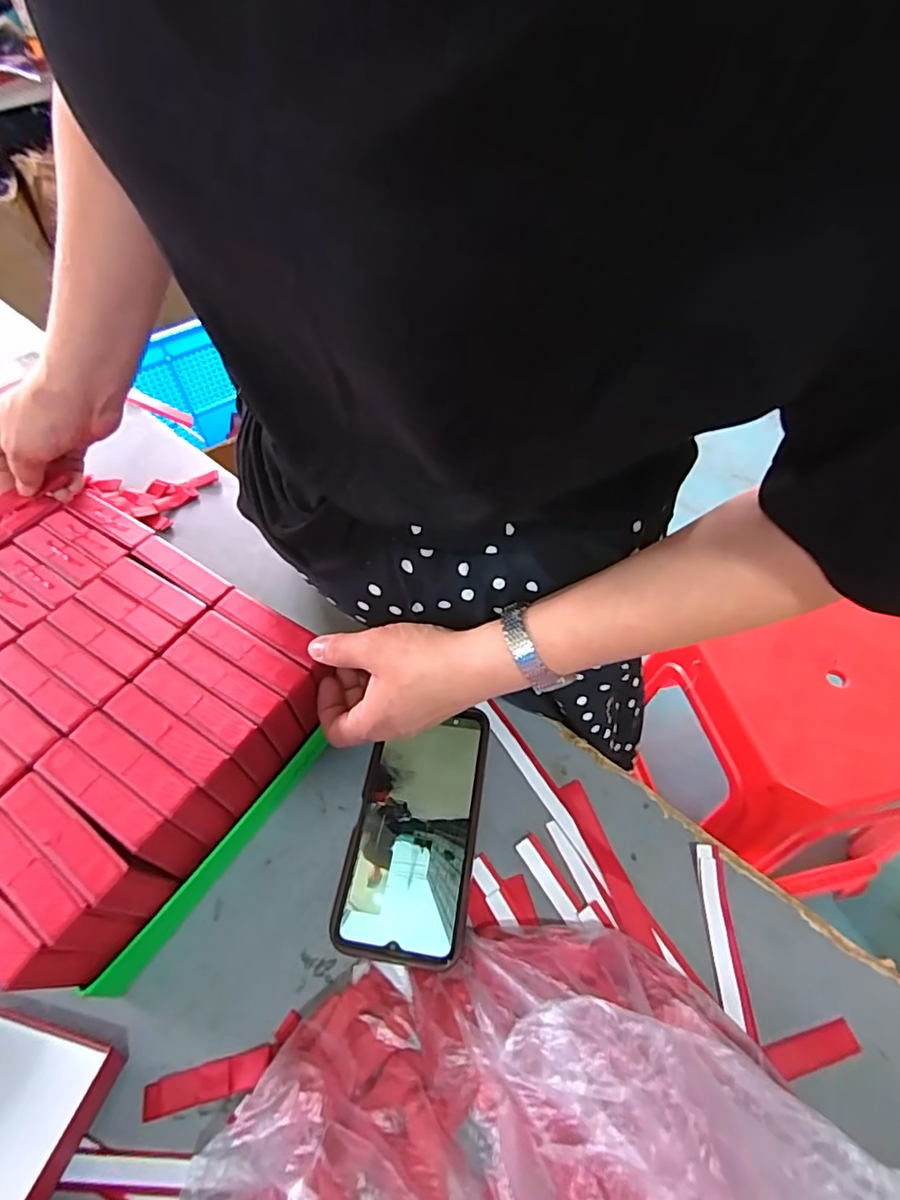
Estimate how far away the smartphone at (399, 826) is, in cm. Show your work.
Edge pixels: (469, 711), (430, 969)
Physical span parallel to the image plane ≈ 17.5 cm
Apparent span = sqrt((469 - 430)^2 + (969 - 711)^2) = 261 px
Focal length ≈ 560 px
Distance from the camera = focal length * physical span / apparent span = 560 * 17.5 / 261 = 37.5 cm
